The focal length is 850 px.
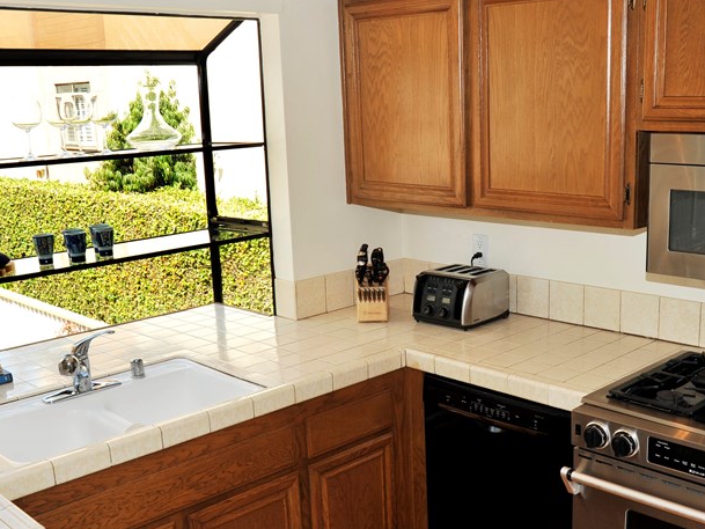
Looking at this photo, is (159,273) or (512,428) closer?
(512,428)

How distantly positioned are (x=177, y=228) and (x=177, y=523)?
1.57m

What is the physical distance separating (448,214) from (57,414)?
153cm

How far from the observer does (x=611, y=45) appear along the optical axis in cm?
253

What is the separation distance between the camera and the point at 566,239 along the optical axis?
3.14 m

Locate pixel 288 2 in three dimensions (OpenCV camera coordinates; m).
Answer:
(-0.23, -0.96, 3.22)

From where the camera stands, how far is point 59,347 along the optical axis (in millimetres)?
3123

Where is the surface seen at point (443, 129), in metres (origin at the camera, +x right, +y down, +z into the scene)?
(0.33, -0.48, 3.05)

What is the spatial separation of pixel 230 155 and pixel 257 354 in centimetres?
92

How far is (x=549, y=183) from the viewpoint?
9.08 ft

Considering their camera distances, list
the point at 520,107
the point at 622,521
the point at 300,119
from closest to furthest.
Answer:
the point at 622,521, the point at 520,107, the point at 300,119

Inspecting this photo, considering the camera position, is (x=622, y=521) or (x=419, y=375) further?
(x=419, y=375)

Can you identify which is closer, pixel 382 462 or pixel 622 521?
pixel 622 521

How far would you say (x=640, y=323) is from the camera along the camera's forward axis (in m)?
2.95

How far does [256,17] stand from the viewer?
3.23 metres

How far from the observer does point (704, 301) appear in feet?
9.10

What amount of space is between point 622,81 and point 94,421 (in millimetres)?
1933

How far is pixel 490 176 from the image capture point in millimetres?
2941

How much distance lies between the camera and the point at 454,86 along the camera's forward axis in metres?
2.98

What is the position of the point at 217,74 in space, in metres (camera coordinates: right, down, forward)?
(-0.53, -0.75, 3.48)

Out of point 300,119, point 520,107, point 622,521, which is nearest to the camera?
point 622,521

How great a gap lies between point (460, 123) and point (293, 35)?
29.3 inches

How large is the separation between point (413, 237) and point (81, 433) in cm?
163
